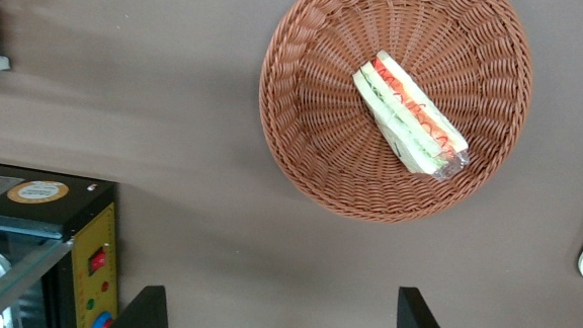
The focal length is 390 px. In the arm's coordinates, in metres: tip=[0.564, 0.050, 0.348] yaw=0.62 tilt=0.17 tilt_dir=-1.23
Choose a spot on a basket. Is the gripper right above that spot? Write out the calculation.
Basket: at (292, 120)
Where the gripper would land: (315, 121)
Gap right in the image ≈ -0.028 m
Gap up in the image ≈ 0.003 m
Image right, in the arm's axes = (cos(yaw), sin(yaw)) = (cos(0.62), sin(0.62)) = (0.814, 0.581)
Image up, in the arm's axes = (-sin(yaw), cos(yaw)) = (-0.581, 0.814)
Move = gap right * image right + gap up * image up = -0.028 * (0.814, 0.581) + 0.003 * (-0.581, 0.814) = (-0.025, -0.014) m
Target = tip + move = (0.564, 0.050) + (-0.025, -0.014) = (0.539, 0.036) m
Distance to move = sqrt((-0.025)^2 + (-0.014)^2) = 0.029 m
Lined up (within 0.02 m)? 0.029 >= 0.02, so no
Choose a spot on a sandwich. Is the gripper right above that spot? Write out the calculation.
Sandwich: at (408, 115)
Where the gripper would land: (315, 121)
Gap right in the image ≈ 0.097 m
Gap up in the image ≈ 0.022 m
Image right, in the arm's axes = (cos(yaw), sin(yaw)) = (cos(0.62), sin(0.62)) = (0.814, 0.581)
Image up, in the arm's axes = (-sin(yaw), cos(yaw)) = (-0.581, 0.814)
Move = gap right * image right + gap up * image up = 0.097 * (0.814, 0.581) + 0.022 * (-0.581, 0.814) = (0.066, 0.074) m
Target = tip + move = (0.564, 0.050) + (0.066, 0.074) = (0.630, 0.124) m
Distance to move = sqrt(0.066^2 + 0.074^2) = 0.099 m
Lined up (within 0.02 m)? 0.099 >= 0.02, so no
